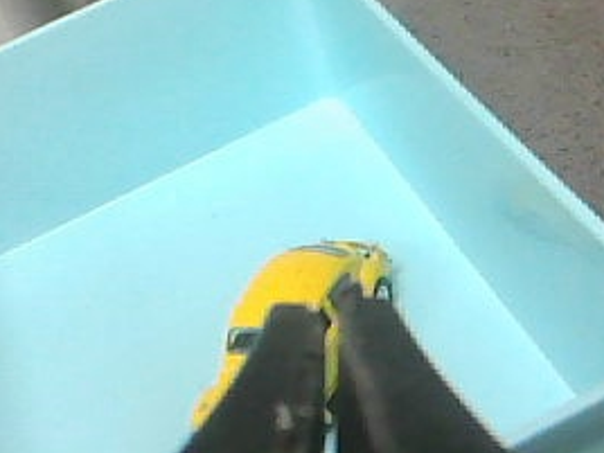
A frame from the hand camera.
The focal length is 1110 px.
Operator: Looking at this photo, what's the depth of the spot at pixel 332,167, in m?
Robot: 0.522
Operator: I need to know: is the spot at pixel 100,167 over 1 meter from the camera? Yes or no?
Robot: no
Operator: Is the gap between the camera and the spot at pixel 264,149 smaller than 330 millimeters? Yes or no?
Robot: no
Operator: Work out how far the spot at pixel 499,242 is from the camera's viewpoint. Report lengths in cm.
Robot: 40.4
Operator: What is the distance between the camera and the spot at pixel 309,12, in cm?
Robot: 52.2
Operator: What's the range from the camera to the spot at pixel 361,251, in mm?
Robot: 455
